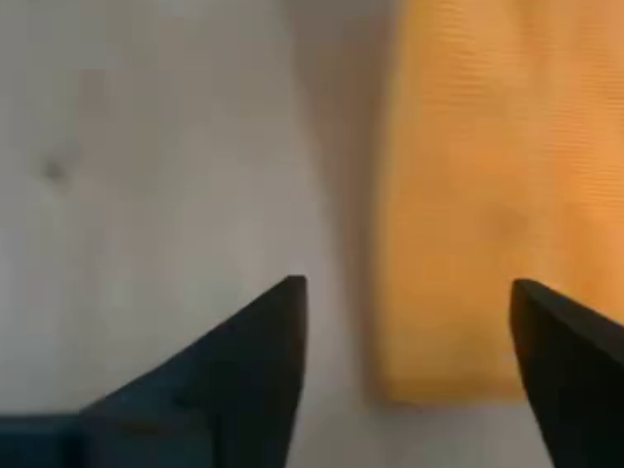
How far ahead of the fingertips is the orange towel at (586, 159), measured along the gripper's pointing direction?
roughly 69 mm
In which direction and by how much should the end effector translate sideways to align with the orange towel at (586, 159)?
right by 58 mm
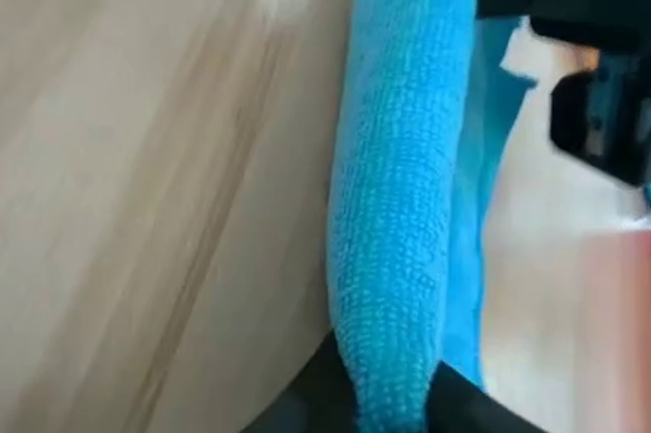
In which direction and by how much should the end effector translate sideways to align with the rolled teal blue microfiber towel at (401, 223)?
right by 3 mm
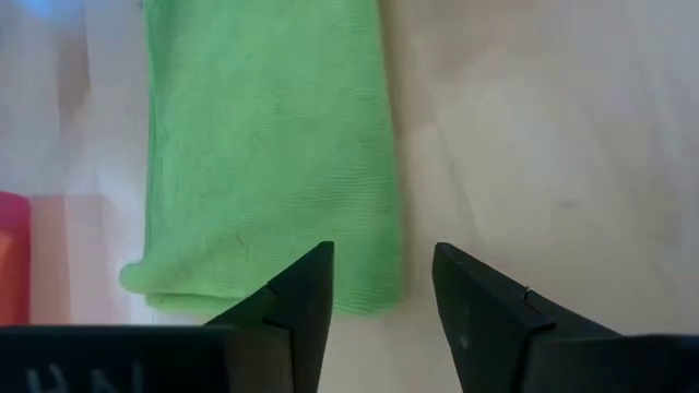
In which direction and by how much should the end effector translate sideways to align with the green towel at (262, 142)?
left by 55 mm
